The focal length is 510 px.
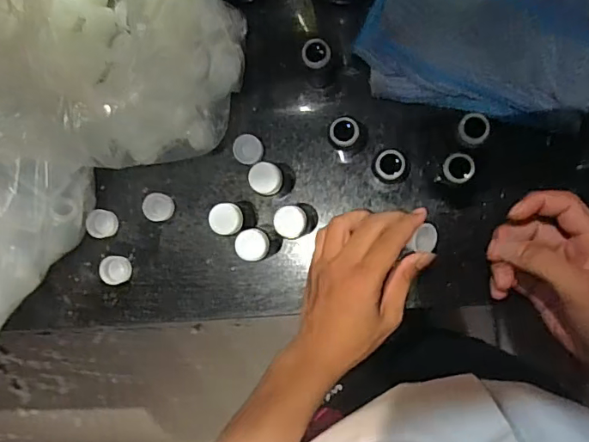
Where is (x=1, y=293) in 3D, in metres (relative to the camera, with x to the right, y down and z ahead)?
(-0.246, 0.061, 0.430)

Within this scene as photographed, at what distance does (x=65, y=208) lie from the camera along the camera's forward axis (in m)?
0.45

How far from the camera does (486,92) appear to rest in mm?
417

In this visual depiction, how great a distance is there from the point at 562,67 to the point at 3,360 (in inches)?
57.89

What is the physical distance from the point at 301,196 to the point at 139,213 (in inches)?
5.99

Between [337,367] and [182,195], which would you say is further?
[182,195]

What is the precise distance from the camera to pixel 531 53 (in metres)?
0.42

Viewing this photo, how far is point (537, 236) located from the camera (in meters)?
0.39

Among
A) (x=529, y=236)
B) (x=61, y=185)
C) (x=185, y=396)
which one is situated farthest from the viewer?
(x=185, y=396)

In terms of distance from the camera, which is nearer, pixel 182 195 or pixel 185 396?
pixel 182 195

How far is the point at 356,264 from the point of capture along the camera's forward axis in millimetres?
395

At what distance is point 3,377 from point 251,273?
1278 millimetres

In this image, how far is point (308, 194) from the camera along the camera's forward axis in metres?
0.46

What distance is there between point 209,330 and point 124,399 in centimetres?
34.2

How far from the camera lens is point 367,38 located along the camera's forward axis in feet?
1.41

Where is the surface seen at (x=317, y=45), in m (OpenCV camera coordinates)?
(0.018, -0.138, 0.403)

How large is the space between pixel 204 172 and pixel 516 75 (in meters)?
0.28

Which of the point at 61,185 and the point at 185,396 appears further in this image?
the point at 185,396

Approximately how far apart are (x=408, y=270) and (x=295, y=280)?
0.10 metres

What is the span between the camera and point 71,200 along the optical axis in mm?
447

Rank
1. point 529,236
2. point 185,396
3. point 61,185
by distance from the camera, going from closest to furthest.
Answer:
point 529,236 < point 61,185 < point 185,396

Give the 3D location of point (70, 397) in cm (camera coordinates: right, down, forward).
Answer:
(-61.4, 48.4, 140.5)

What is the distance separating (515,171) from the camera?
0.43 meters
